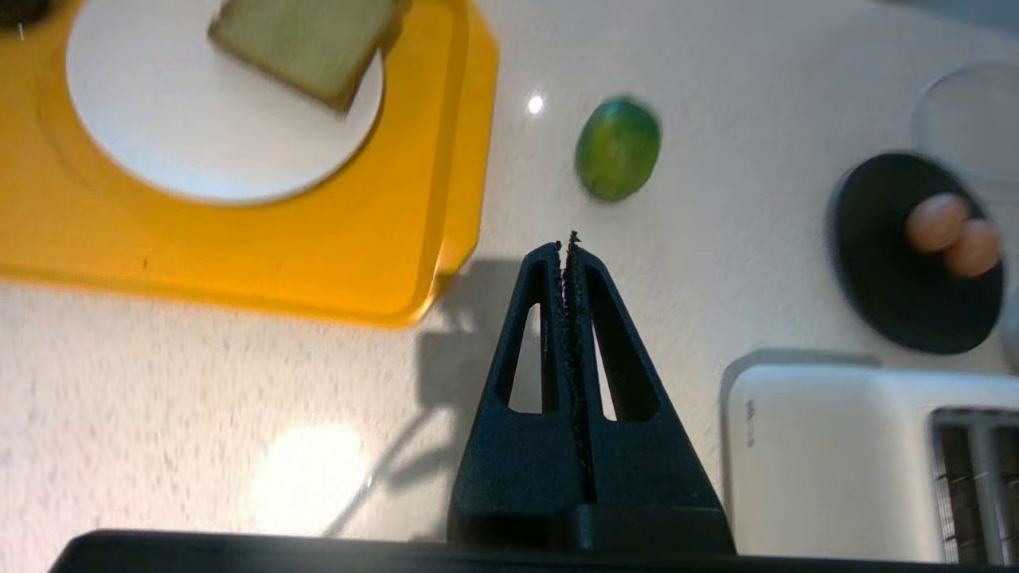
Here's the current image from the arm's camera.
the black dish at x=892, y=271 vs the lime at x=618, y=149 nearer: The lime.
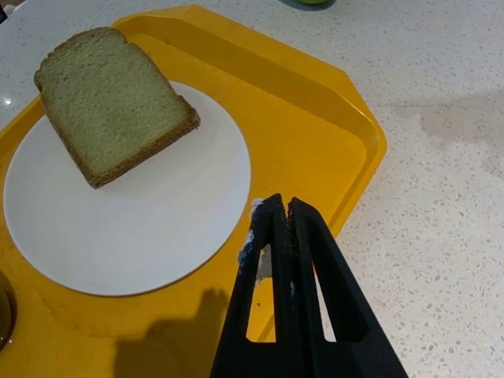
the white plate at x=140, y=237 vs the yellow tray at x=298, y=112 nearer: The white plate.
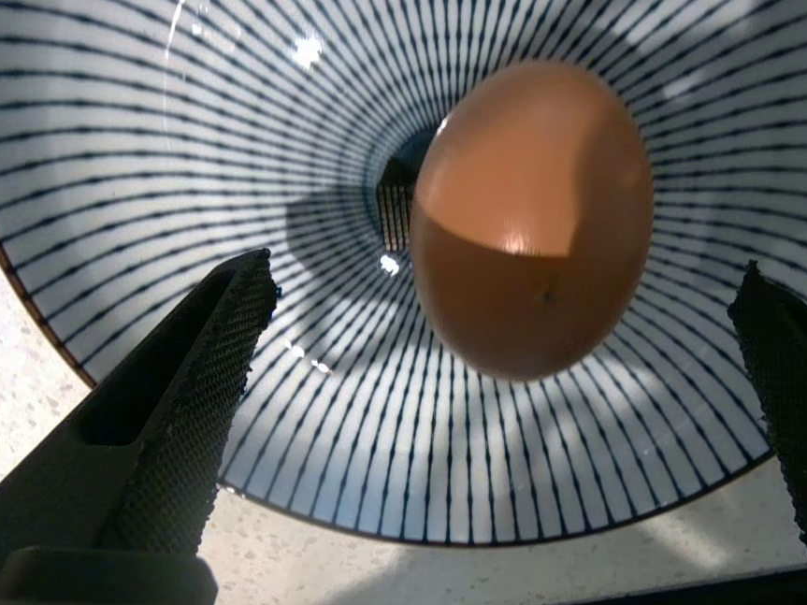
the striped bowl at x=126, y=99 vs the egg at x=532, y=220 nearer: The egg.
